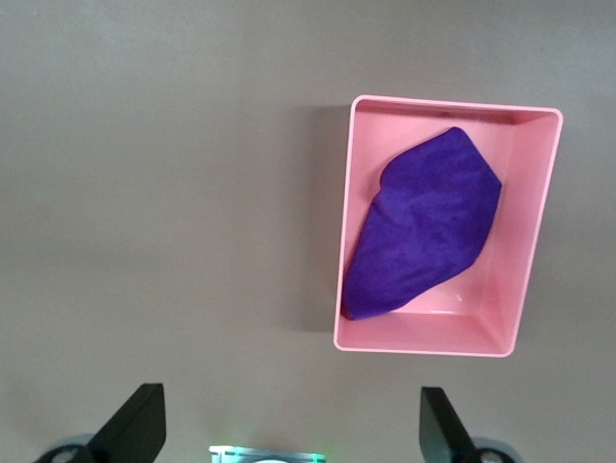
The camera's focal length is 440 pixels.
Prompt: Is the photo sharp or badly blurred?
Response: The photo is fairly sharp, with the main objects clearly visible.

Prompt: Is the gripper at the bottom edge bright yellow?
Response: No, the gripper's fingers at the bottom edge are black.

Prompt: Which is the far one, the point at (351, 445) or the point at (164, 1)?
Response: The point at (351, 445)

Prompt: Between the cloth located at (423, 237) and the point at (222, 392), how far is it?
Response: Roughly 0.409 meters

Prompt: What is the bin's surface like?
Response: Smooth and slightly glossy

